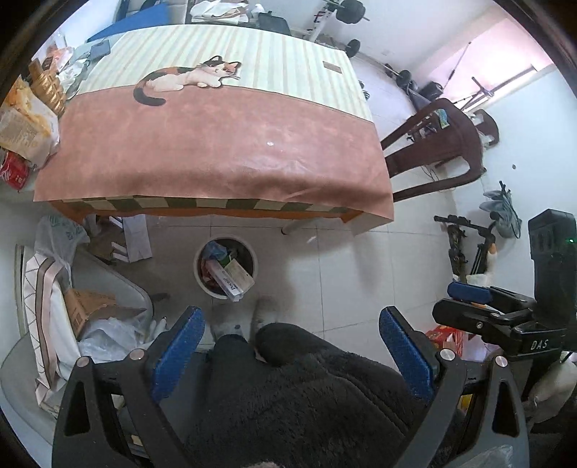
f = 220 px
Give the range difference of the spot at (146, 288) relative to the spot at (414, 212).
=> Roughly -81.2 centimeters.
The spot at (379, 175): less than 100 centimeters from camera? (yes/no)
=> Yes.
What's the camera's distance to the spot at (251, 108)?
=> Roughly 45.7 centimeters.
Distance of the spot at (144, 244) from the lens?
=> Roughly 93.6 centimeters.
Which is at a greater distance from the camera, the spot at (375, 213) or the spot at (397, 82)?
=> The spot at (397, 82).
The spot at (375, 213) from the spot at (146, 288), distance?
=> Roughly 106.7 centimeters.
